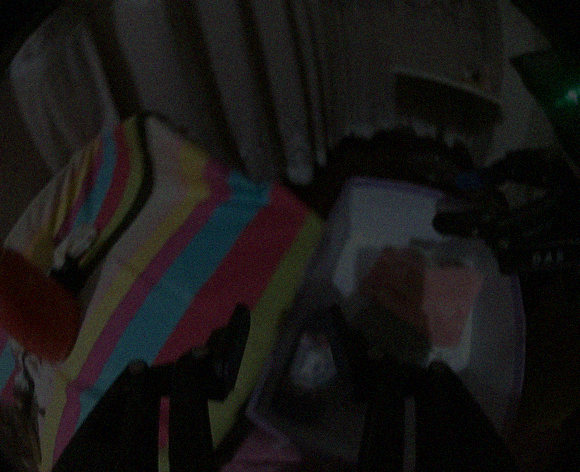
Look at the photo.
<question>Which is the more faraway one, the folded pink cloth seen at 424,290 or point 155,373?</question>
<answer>the folded pink cloth seen at 424,290</answer>
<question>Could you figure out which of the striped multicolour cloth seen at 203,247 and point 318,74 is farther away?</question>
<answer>point 318,74</answer>
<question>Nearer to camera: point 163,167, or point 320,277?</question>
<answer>point 320,277</answer>
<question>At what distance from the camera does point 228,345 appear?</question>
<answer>about 0.080 m</answer>
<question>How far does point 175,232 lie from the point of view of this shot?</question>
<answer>about 0.302 m</answer>
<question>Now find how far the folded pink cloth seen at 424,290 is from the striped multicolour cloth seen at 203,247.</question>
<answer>about 0.293 m</answer>
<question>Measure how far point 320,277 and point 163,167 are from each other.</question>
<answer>about 0.316 m</answer>
